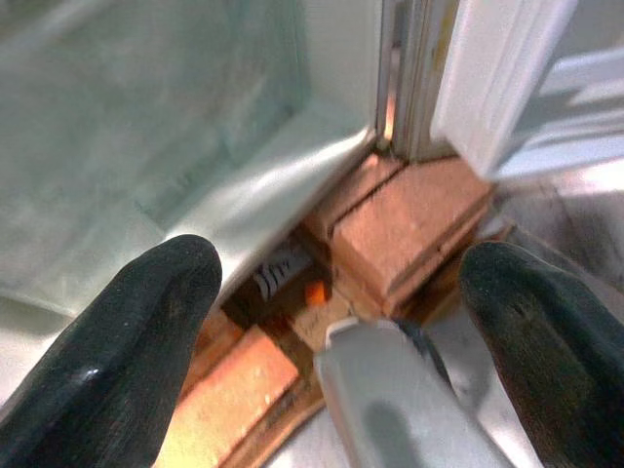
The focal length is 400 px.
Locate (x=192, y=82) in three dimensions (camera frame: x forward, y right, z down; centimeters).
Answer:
(35.0, -10.6, -13.7)

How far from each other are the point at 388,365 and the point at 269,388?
0.351 m

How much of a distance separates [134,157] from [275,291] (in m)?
0.370

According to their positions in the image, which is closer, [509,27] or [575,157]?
[509,27]

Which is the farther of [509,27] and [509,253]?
[509,27]

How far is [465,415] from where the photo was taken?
18.5cm

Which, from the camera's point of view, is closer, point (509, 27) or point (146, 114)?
point (509, 27)

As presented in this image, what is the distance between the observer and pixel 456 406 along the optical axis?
19.2cm

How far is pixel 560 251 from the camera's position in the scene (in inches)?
26.75

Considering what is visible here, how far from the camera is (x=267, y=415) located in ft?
1.779

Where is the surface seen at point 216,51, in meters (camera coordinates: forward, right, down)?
(0.350, -0.085, -0.165)

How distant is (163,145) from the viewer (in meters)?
0.367

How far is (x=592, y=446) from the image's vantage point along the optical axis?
0.199ft

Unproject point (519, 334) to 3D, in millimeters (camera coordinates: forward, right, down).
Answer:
(78, 40, 19)

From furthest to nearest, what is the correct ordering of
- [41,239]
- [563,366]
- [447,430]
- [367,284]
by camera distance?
[367,284]
[41,239]
[447,430]
[563,366]

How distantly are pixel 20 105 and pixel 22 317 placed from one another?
19.5 centimetres

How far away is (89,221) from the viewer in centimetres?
35.2

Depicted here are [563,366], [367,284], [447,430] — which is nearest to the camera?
[563,366]

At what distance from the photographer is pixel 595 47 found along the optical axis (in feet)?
0.883

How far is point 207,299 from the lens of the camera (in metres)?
0.096

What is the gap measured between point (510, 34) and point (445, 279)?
1.269 ft

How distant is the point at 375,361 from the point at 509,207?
1.947 ft

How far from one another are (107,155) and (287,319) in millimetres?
400
